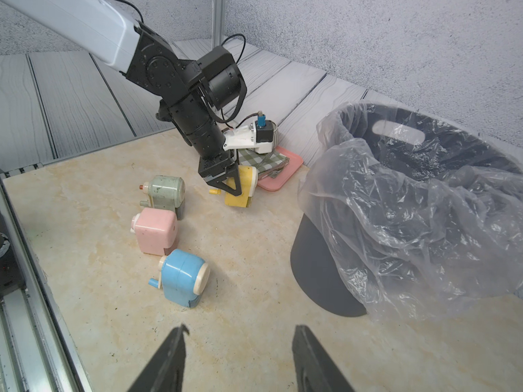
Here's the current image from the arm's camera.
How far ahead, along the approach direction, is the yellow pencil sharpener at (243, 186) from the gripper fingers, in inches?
14.2 in ahead.
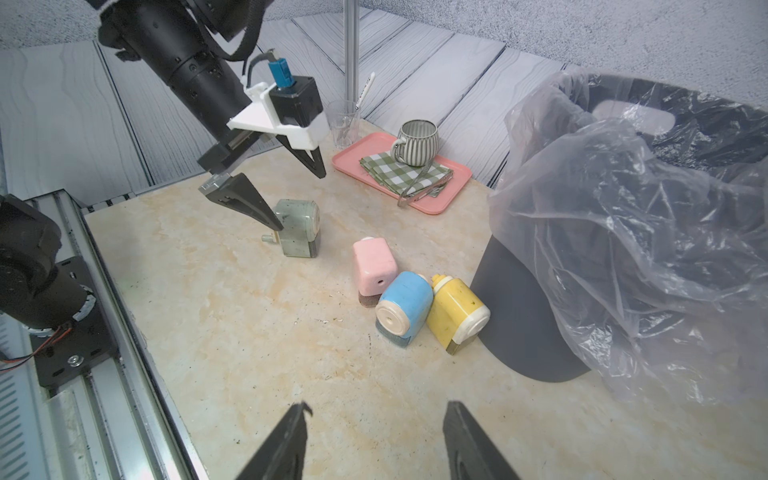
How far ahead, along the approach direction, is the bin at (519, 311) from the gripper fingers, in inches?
7.2 in ahead.
